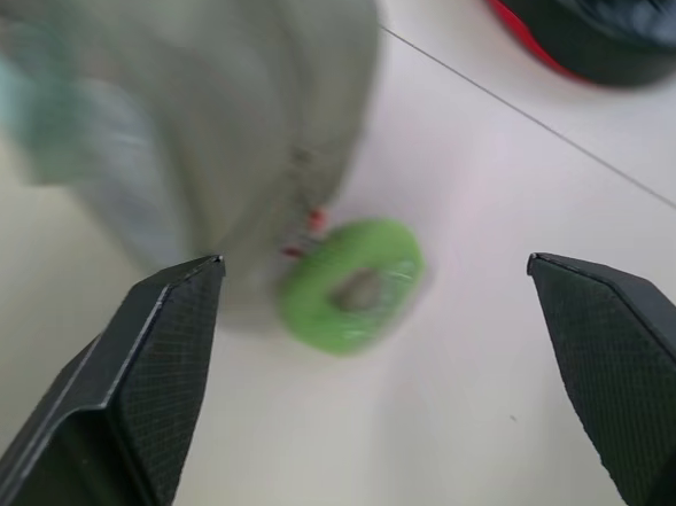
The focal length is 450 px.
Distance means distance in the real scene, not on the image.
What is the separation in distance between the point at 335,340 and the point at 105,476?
160mm

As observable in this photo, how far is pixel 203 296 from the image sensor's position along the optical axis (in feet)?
0.290

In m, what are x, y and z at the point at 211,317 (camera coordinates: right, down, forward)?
(-0.026, 0.013, 0.093)

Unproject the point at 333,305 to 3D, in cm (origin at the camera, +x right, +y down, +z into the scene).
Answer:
(-0.2, 2.6, 22.2)

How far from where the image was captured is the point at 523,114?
13.12 inches

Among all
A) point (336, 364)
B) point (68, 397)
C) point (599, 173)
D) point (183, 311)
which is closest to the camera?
point (68, 397)

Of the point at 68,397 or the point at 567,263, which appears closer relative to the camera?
the point at 68,397

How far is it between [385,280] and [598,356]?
155 millimetres

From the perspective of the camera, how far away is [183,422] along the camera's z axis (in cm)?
7.3

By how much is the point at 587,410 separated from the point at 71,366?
0.083 meters

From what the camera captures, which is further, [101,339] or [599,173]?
[599,173]

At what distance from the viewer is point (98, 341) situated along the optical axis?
65mm

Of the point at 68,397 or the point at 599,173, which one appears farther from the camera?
the point at 599,173

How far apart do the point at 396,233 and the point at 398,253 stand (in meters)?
0.010

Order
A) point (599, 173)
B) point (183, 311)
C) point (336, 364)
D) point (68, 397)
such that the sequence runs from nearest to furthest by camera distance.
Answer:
point (68, 397) < point (183, 311) < point (336, 364) < point (599, 173)

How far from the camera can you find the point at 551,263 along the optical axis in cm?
9.5

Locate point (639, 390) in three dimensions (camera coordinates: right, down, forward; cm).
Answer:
(4.4, 2.0, 6.6)

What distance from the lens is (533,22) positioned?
0.326 metres

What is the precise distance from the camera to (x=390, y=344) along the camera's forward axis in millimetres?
218

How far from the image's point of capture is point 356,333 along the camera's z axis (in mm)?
218

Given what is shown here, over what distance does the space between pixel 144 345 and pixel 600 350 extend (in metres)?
0.072

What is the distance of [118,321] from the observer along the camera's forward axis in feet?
0.221

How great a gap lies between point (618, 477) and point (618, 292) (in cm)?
2.9
